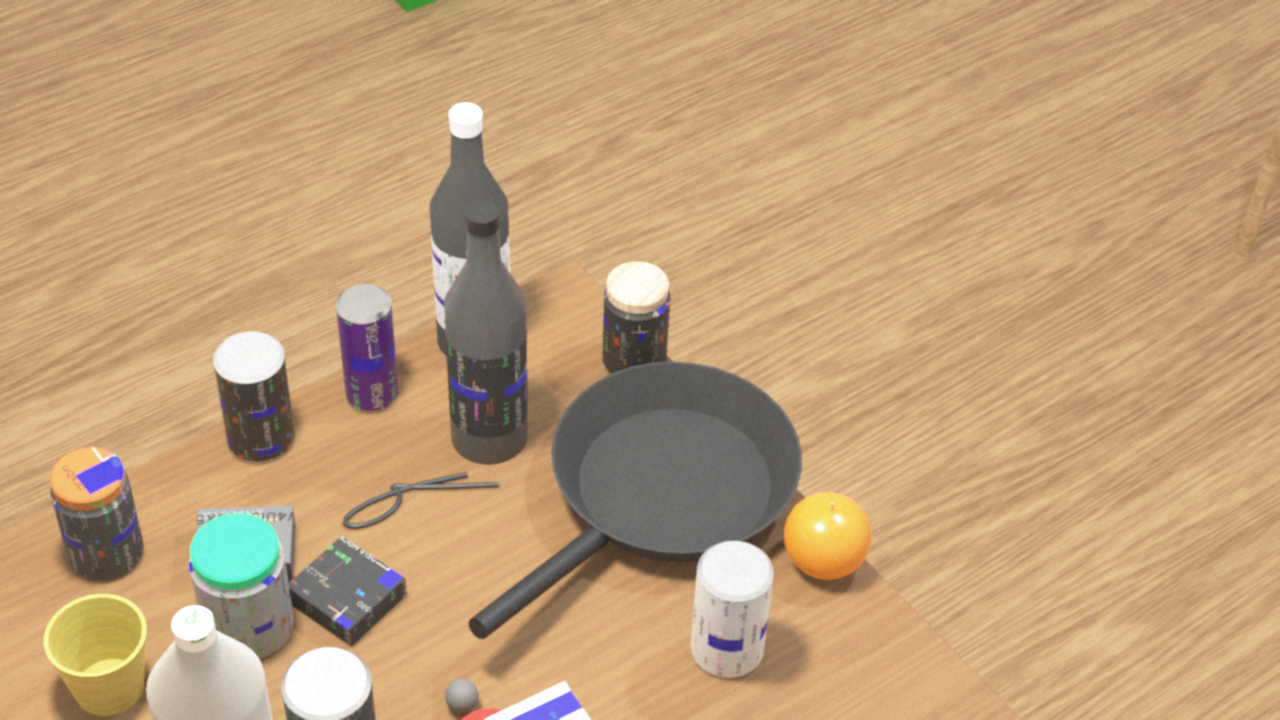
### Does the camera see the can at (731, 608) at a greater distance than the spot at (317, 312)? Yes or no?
No.

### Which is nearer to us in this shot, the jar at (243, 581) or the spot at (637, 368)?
The jar at (243, 581).

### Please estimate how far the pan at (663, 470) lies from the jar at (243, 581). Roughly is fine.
0.4 m.

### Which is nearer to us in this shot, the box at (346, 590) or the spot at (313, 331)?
The box at (346, 590).

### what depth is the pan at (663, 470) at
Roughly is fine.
2.0 m.

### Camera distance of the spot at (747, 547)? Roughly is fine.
1.8 m.

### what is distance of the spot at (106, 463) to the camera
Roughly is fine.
1.9 m.

